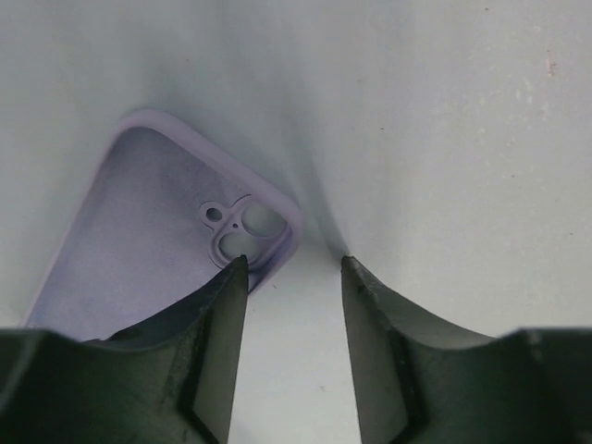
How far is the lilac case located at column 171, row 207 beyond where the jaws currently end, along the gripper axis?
10 mm.
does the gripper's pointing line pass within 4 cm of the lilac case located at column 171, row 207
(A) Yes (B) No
B
